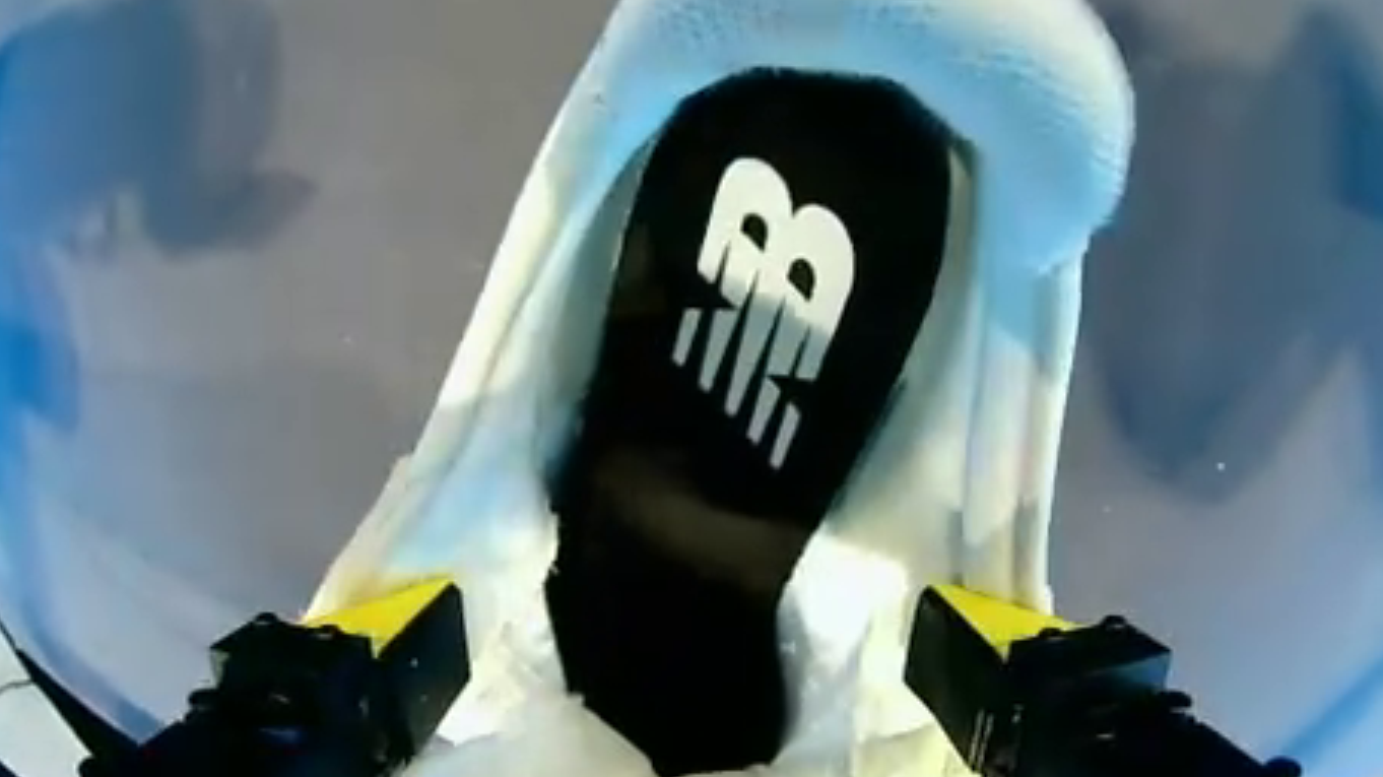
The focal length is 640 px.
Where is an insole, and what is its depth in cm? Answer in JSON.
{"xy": [699, 486], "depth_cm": 13.4}
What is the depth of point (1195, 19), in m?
0.12
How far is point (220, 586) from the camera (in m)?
0.23
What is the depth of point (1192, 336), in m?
0.15
